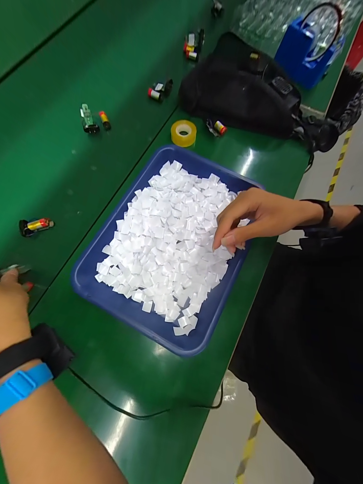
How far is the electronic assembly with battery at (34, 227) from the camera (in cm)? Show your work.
Endpoints: (19, 228), (54, 224)
Real size ≈ 6.8 cm
Apparent size = √((54 - 19)² + (228 - 224)²) = 35 px
Focal length ≈ 170 px
Distance from the camera = focal length × real size / apparent size = 170 × 6.8 / 35 = 33.0 cm
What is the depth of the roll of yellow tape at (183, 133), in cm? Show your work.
Endpoints: (183, 119), (183, 147)
Real size ≈ 6.5 cm
Apparent size = 147 - 119 = 28 px
Distance from the camera = focal length × real size / apparent size = 170 × 6.5 / 28 = 39.5 cm
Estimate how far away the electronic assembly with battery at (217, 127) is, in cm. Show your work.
Endpoints: (206, 119), (223, 134)
Real size ≈ 5.2 cm
Apparent size = √((223 - 206)² + (134 - 119)²) = 23 px
Distance from the camera = focal length × real size / apparent size = 170 × 5.2 / 23 = 38.4 cm
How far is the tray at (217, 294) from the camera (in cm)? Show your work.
Endpoints: (223, 167), (126, 324)
Real size ≈ 34.7 cm
Apparent size = √((223 - 126)² + (324 - 167)²) = 185 px
Distance from the camera = focal length × real size / apparent size = 170 × 34.7 / 185 = 31.9 cm
